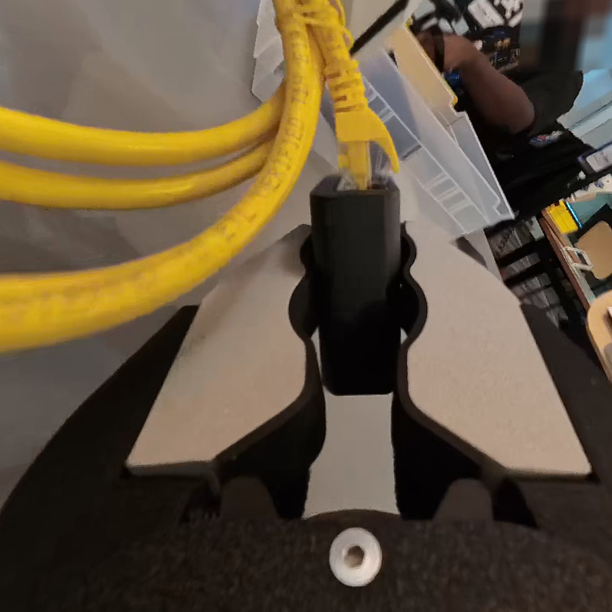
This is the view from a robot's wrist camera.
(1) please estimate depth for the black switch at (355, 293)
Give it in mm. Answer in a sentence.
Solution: The range from the camera to the black switch at (355, 293) is 100 millimeters.
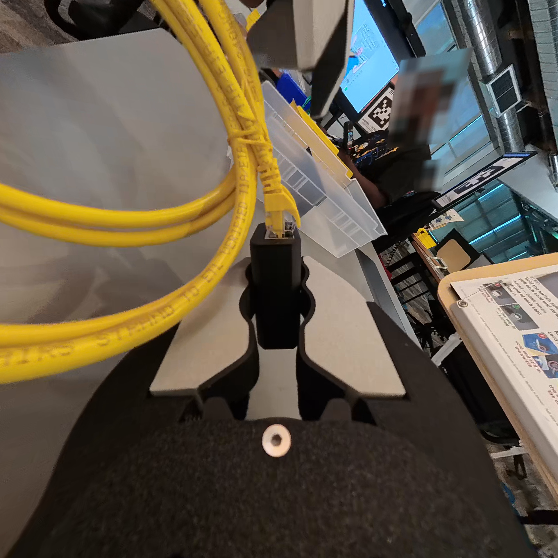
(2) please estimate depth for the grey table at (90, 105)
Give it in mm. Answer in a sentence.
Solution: The range from the camera to the grey table at (90, 105) is 224 millimeters.
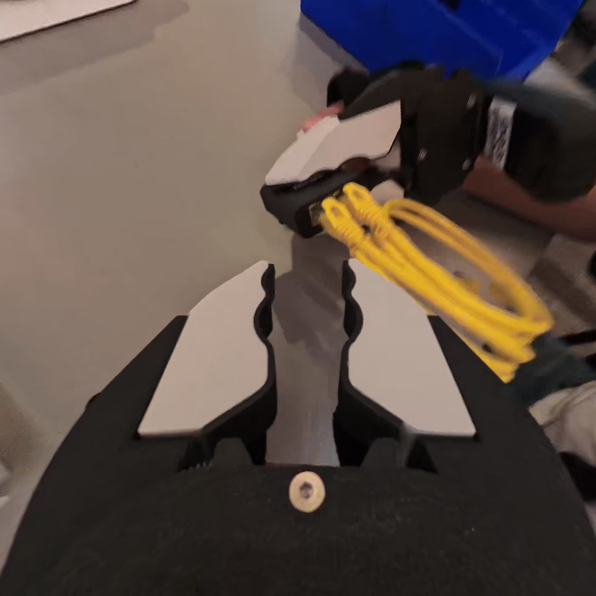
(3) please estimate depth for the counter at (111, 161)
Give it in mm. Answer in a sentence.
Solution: The range from the camera to the counter at (111, 161) is 284 millimeters.
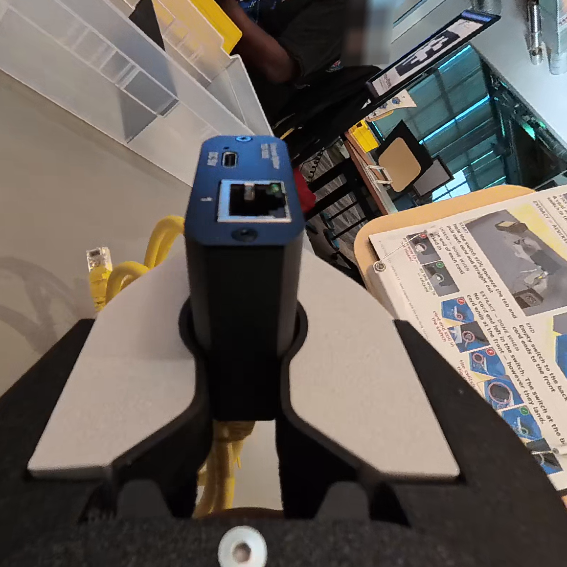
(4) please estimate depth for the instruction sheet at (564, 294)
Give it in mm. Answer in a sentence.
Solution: The range from the camera to the instruction sheet at (564, 294) is 432 millimeters.
